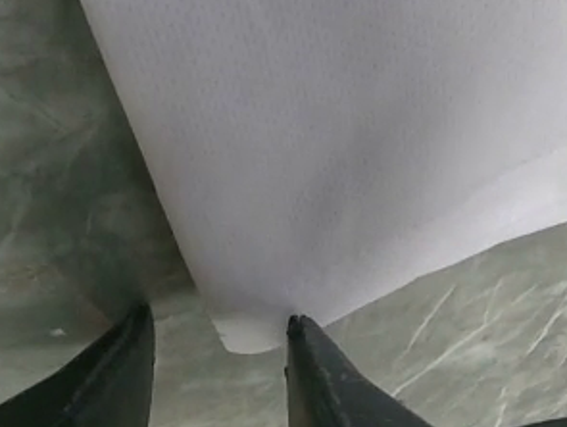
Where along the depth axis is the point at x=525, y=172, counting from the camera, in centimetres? Approximately 15 cm
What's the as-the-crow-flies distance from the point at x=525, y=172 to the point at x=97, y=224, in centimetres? Approximately 8 cm
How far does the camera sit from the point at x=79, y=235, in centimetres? Approximately 13 cm
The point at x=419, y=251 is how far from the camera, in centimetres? Approximately 15 cm
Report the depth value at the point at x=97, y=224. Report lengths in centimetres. Approximately 13 cm
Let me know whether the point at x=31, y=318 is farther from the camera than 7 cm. Yes
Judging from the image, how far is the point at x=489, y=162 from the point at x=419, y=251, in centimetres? Approximately 2 cm
